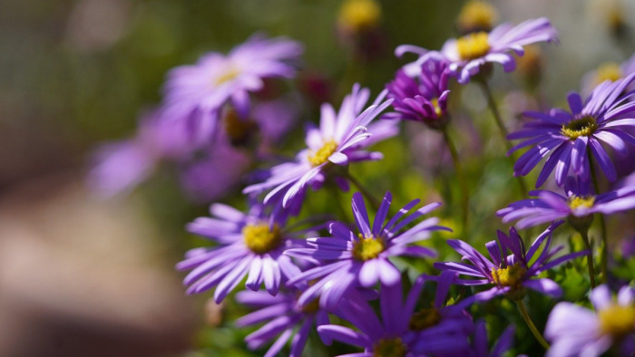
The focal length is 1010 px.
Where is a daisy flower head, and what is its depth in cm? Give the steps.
Pixel: (364, 250)
Edges: (288, 284), (438, 205)
Span in pixels = √((438 - 288)² + (284 - 205)²) = 170 px
True span ≈ 3.0 cm
Distance from the camera = focal length × true span / span in pixels = 1010 × 3.0 / 170 = 17.8 cm
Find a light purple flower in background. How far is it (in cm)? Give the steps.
Pixel: (485, 48)
Edges: (404, 68), (556, 32)
Span in pixels = √((556 - 404)² + (68 - 32)²) = 156 px
True span ≈ 3.3 cm
Distance from the camera = focal length × true span / span in pixels = 1010 × 3.3 / 156 = 21.4 cm
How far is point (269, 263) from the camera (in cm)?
19.8
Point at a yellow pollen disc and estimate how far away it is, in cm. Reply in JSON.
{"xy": [261, 237], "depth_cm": 20.7}
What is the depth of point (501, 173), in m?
0.250
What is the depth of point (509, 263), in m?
0.180
